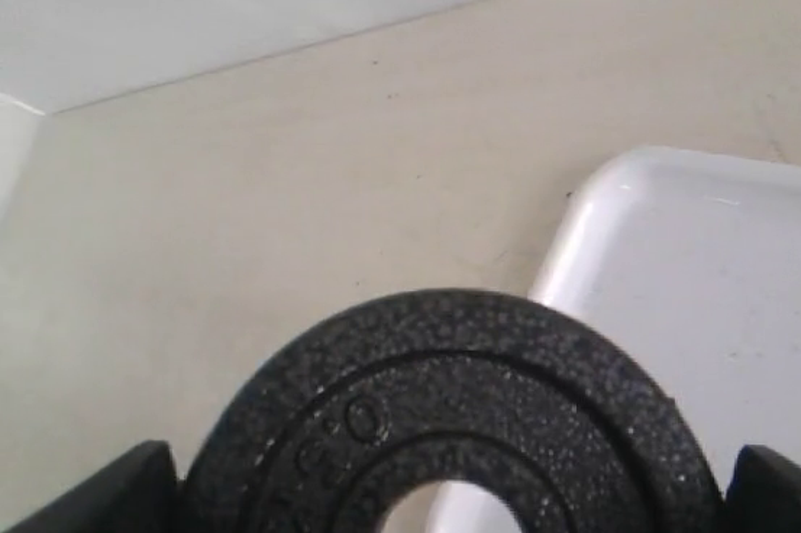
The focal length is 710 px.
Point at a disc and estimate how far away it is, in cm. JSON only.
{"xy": [416, 390], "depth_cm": 10.9}
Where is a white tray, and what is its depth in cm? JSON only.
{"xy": [761, 286], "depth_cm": 24.0}
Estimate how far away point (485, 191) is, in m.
0.346
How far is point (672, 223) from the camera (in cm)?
27.1
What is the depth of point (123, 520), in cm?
10.0
